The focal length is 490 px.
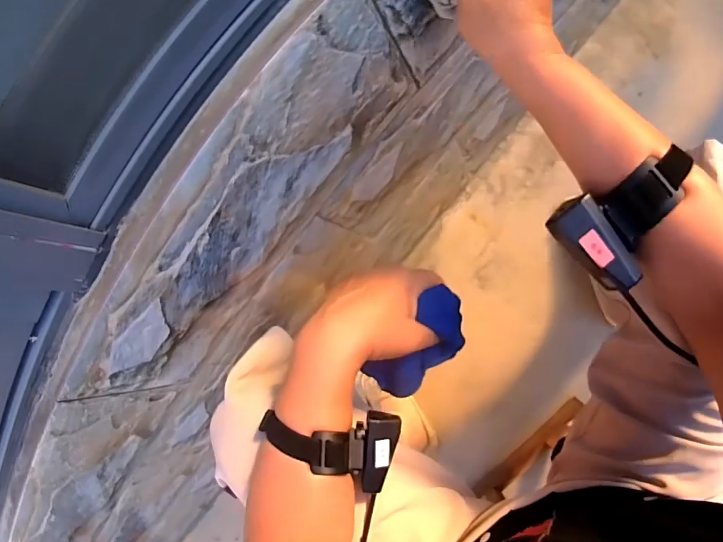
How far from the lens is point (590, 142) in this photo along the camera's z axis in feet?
0.886

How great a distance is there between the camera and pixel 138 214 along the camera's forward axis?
30.9 cm

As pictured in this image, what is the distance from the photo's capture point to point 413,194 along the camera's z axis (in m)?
0.646

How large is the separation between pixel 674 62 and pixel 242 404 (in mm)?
914

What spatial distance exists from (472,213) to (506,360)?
0.260 meters

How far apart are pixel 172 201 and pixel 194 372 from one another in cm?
25.1

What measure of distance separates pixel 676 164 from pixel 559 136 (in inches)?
3.19

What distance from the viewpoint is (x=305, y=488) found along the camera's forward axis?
350mm

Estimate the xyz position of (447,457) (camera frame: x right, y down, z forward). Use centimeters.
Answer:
(14.5, 32.9, 79.7)

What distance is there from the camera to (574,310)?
770 mm

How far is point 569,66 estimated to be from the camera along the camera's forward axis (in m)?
0.264

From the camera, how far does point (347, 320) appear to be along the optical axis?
1.259 ft

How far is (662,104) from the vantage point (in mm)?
722

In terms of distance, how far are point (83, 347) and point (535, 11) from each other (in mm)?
399

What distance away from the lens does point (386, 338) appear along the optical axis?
1.288 ft

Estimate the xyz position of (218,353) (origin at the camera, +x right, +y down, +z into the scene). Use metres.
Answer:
(-0.161, 0.091, 0.518)

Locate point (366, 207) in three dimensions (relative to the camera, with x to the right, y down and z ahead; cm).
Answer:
(0.5, -7.4, 56.4)
